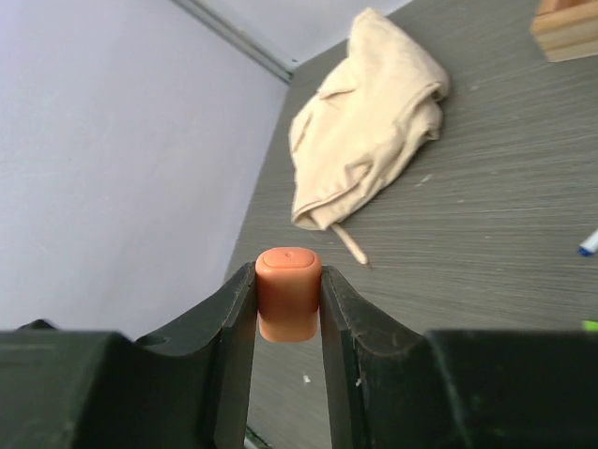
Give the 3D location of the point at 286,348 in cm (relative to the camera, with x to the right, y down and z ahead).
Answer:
(-1.8, 17.9, 52.8)

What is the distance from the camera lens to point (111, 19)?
0.687m

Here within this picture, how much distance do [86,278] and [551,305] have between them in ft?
2.294

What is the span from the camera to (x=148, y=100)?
28.66 inches

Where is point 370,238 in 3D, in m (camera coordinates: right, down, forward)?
(0.093, 0.018, 0.483)

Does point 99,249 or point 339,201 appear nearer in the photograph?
point 339,201

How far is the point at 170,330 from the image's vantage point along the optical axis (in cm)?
8.0

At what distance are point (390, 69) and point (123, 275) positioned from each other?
0.590 metres

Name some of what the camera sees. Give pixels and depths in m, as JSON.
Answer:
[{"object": "thin tan stick", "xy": [351, 245], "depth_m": 0.500}, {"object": "stubby orange pen cap", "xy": [288, 292], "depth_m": 0.132}]

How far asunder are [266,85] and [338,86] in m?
0.350

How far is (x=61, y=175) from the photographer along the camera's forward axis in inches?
25.25

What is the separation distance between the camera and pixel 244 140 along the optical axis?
0.855 m

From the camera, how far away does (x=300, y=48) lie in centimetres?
82.4

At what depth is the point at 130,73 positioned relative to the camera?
70.8 centimetres

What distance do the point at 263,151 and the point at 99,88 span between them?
362 mm

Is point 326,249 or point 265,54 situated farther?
point 265,54

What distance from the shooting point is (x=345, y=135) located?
0.535m

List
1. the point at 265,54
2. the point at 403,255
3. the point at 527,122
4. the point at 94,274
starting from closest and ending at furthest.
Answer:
1. the point at 527,122
2. the point at 403,255
3. the point at 94,274
4. the point at 265,54
